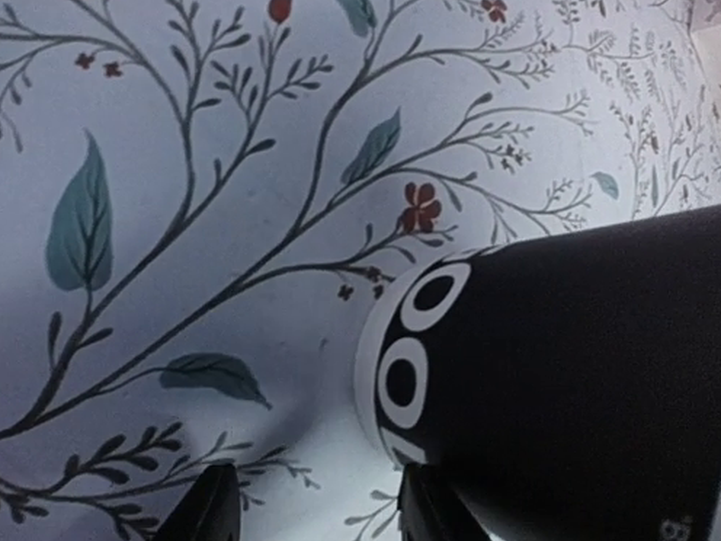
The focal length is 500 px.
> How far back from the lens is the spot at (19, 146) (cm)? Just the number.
8.0
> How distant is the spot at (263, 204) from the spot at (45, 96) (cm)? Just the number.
5.5
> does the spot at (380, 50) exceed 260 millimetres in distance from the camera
no
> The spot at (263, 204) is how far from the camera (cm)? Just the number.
11.1
